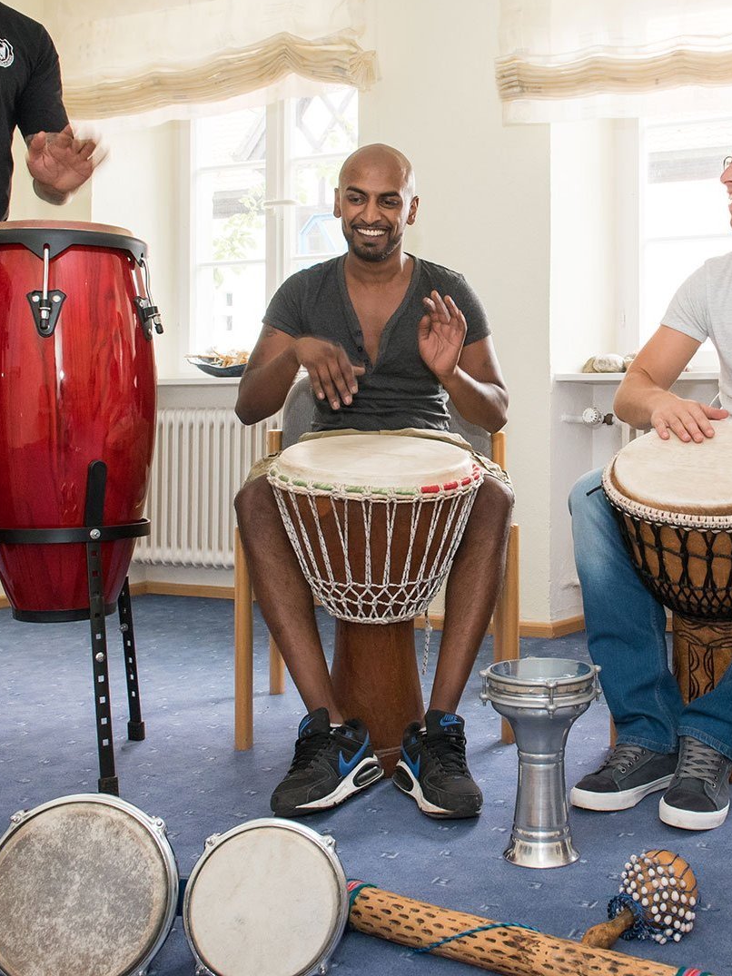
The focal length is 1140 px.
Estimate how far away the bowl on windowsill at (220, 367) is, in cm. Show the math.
Endpoints: (187, 360), (247, 363)
Real size ≈ 23.4 cm
Apparent size = √((247 − 187)² + (363 − 360)²) = 60 px
Distance from the camera = focal length × real size / apparent size = 1140 × 23.4 / 60 = 444.6 cm
